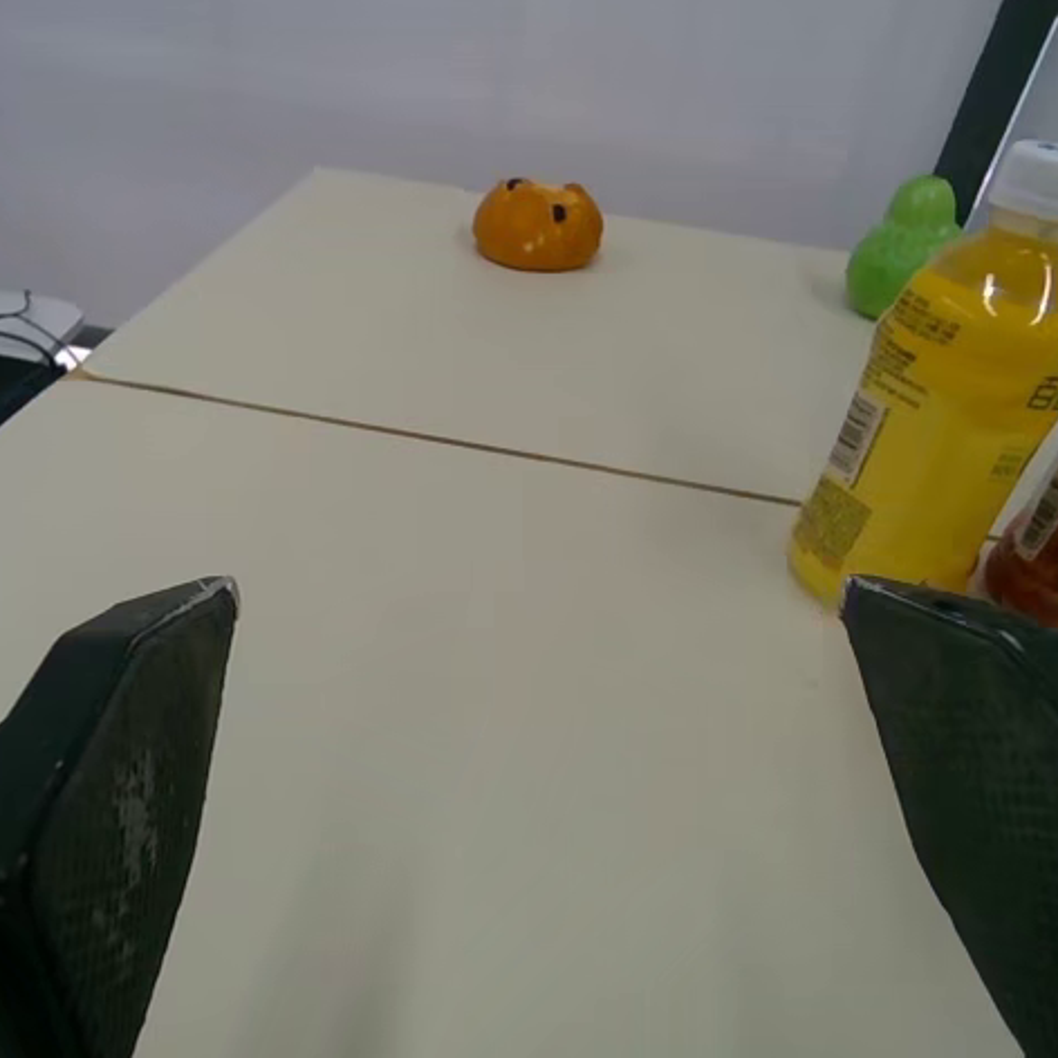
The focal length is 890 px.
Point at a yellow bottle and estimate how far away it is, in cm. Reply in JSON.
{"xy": [935, 386], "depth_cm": 25.8}
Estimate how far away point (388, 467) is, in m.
0.351
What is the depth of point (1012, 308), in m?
0.241
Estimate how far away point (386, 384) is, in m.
0.407
